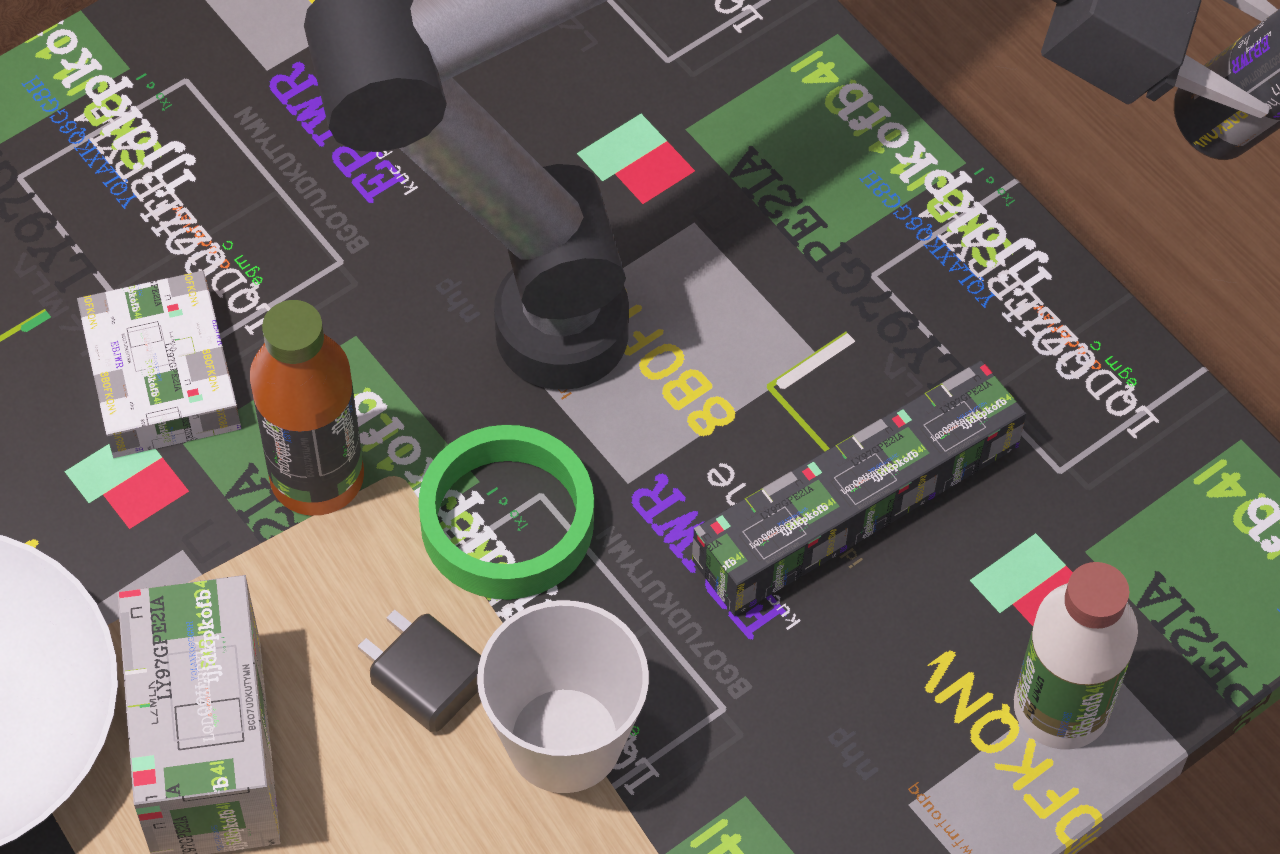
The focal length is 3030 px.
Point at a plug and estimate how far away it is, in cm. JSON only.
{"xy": [424, 670], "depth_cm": 157.4}
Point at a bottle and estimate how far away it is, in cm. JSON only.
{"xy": [306, 412], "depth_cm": 155.1}
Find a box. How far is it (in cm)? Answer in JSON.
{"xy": [158, 364], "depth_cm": 166.1}
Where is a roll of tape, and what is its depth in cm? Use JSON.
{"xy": [499, 450], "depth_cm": 165.3}
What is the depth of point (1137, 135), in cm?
285.5
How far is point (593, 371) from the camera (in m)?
1.676
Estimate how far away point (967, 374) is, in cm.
165.2
